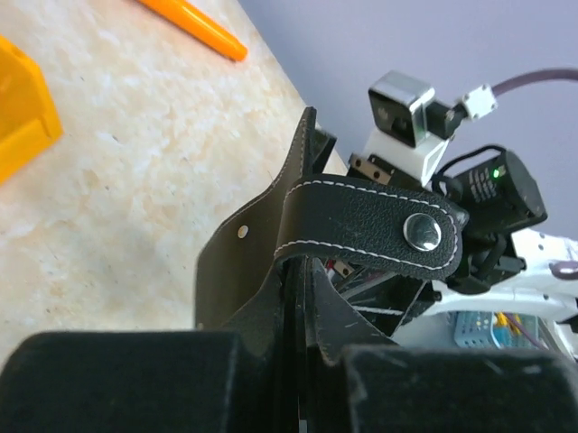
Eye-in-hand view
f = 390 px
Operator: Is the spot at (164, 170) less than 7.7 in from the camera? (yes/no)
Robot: No
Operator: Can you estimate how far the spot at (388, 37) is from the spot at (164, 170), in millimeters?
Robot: As the crow flies, the spot at (164, 170) to the spot at (388, 37) is 436 mm.
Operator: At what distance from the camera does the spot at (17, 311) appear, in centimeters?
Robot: The range from the camera to the spot at (17, 311) is 30.9 cm.
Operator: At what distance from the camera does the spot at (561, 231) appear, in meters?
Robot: From the lens, the spot at (561, 231) is about 0.665 m away.
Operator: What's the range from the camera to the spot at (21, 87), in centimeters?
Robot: The spot at (21, 87) lies at roughly 31.2 cm from the camera.
